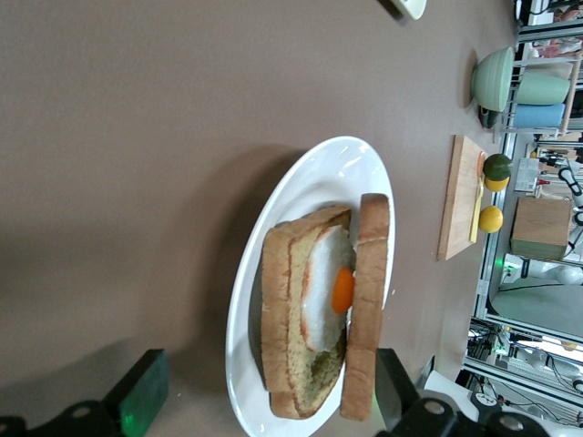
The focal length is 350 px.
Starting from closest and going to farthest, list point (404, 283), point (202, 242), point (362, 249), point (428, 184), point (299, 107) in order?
point (202, 242) < point (362, 249) < point (299, 107) < point (404, 283) < point (428, 184)

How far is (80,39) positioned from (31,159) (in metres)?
0.048

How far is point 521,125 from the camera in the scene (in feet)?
3.240

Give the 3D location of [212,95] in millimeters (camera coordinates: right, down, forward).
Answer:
(-42, -66, 181)

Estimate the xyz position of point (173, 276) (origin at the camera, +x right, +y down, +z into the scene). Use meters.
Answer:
(-0.061, 0.027, 0.178)

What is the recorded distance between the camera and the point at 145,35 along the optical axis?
0.148 metres

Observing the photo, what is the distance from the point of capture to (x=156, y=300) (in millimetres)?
171

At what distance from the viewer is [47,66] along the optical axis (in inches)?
4.77

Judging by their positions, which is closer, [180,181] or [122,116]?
[122,116]

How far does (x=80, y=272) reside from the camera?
0.140 meters

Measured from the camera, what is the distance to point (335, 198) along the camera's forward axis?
0.913ft

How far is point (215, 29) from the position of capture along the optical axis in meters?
0.176

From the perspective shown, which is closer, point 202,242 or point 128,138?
point 128,138

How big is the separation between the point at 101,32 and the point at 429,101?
1.488ft

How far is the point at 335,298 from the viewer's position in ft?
0.779

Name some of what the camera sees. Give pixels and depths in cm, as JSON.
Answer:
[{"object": "plate", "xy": [328, 174], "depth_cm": 24.9}, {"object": "thick slab", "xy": [369, 310], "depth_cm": 20.9}]

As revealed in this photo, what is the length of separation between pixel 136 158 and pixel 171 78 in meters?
0.041
